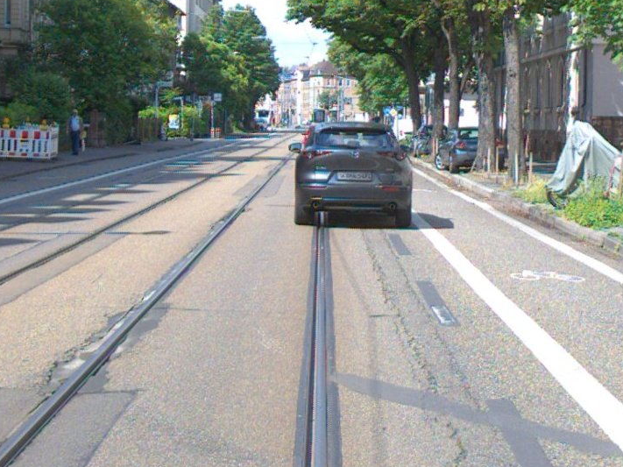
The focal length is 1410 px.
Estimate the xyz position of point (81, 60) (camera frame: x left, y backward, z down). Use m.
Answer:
(11.57, -71.27, -8.35)

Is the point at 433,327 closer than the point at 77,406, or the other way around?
the point at 77,406

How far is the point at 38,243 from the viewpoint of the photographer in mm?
17965

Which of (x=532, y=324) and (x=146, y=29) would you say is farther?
(x=146, y=29)

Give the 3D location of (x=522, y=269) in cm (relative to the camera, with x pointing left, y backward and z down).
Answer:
(-235, -1580, 38)

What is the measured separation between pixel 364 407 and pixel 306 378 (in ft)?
3.39

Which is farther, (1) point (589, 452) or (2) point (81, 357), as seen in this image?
(2) point (81, 357)

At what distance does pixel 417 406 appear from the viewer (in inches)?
308

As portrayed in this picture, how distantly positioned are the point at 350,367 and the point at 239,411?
1619 millimetres

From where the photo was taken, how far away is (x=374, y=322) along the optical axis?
36.8ft

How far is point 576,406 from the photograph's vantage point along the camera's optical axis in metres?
8.00

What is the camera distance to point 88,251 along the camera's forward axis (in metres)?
17.0

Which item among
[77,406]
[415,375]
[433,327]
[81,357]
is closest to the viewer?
[77,406]

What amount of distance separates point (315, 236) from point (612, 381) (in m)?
11.0

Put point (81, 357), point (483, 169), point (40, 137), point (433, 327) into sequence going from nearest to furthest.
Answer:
point (81, 357) → point (433, 327) → point (483, 169) → point (40, 137)

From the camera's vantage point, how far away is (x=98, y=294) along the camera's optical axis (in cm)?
1283

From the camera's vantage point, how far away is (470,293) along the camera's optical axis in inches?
524

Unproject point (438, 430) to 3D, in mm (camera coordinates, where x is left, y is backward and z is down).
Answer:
(-644, -7208, 944)

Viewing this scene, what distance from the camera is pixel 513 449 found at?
6.72m

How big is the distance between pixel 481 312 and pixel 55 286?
13.2 ft

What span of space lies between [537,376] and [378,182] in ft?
37.9

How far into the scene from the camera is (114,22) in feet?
239

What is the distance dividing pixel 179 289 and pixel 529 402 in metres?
5.90
